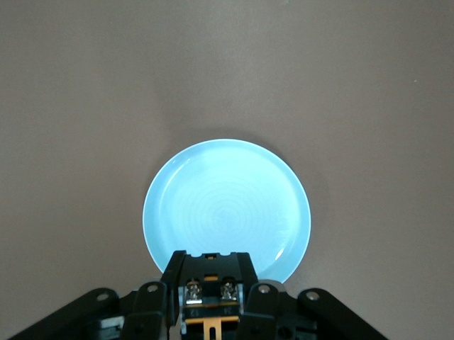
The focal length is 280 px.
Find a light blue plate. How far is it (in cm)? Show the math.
Pixel: (225, 196)
Edge pixels: (145, 200), (309, 215)
Size in the image = √((309 − 145)² + (215 − 200)²) = 165 px
True size ≈ 18.2 cm
Depth = focal length × true size / size in the image = 280 × 18.2 / 165 = 30.9 cm
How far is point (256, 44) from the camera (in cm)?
30.0
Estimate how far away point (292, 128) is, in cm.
30.7
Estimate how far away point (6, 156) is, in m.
0.325
